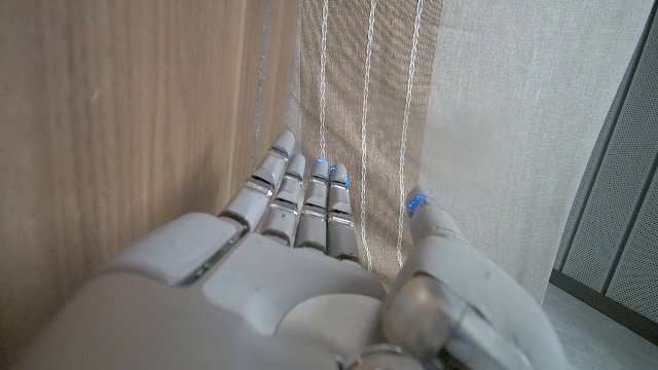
Need depth of the surface at (470, 159) from the camera. Report lengths in cm.
Answer: 59 cm
How far back is the surface at (415, 71) relative to the surface at (70, 131), as seen by the camera? Report lengths in cm.
Answer: 46 cm
The surface at (473, 211) and the surface at (230, 98): which of them is farther from the lens?
Answer: the surface at (473, 211)
depth of the surface at (251, 38)
Report lengths in cm.
Answer: 24 cm
What is the distance between the camera and the surface at (591, 139)? Report lengths in cm.
Answer: 58 cm
Work out how far the surface at (470, 159) is from the surface at (70, 131). Report lengths in cm.
Answer: 68 cm
Report the point-to-point distance between the surface at (251, 38) and the surface at (230, 98). Report lengths in cm.
Answer: 8 cm
